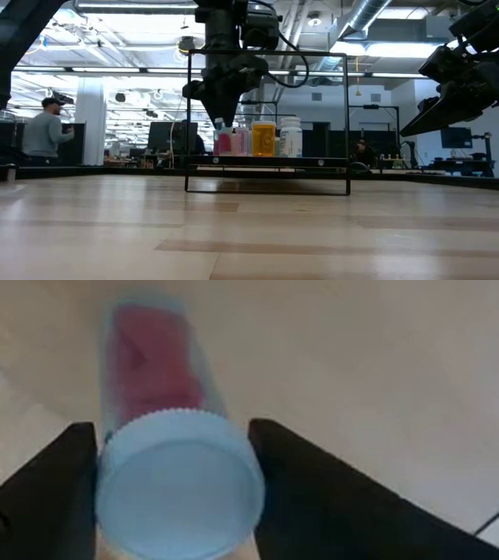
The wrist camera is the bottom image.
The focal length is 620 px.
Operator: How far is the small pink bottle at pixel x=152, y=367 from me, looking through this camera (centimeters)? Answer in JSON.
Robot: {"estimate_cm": 12}
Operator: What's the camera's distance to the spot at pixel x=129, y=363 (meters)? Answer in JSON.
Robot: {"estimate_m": 0.12}
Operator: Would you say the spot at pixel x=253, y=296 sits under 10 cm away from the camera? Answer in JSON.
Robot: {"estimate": false}
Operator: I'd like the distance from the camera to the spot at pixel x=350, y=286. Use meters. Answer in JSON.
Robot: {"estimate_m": 0.16}
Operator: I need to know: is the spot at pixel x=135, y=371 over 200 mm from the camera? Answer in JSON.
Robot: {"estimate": false}
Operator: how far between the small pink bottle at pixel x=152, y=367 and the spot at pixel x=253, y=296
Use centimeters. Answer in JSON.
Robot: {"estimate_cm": 5}
